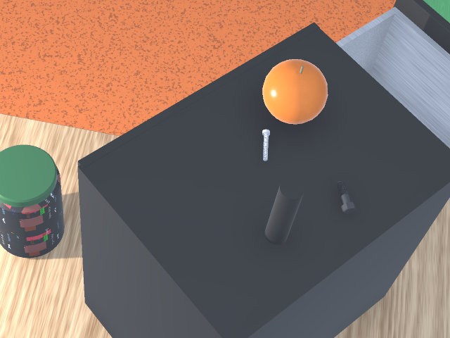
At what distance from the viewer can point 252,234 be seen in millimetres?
807

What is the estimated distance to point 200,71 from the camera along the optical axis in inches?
90.07

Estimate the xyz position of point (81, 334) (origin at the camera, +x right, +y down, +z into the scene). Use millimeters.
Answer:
(-181, 208, 1073)

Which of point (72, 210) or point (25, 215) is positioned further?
point (72, 210)

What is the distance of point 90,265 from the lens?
979 millimetres

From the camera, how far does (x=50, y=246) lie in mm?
1115

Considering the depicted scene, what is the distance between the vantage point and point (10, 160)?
3.374 ft

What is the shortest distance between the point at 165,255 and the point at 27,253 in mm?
380

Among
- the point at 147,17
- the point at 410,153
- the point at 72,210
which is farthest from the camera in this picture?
the point at 147,17

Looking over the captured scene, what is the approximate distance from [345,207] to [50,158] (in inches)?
15.56

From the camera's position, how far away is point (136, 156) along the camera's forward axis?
839mm

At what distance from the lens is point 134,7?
2.38 m

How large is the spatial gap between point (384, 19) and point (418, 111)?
138 millimetres

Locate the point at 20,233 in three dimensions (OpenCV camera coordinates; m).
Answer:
(-0.254, 0.080, 1.058)

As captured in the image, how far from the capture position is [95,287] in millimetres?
1010

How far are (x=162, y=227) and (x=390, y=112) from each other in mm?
282

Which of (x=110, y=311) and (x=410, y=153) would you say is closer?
(x=410, y=153)
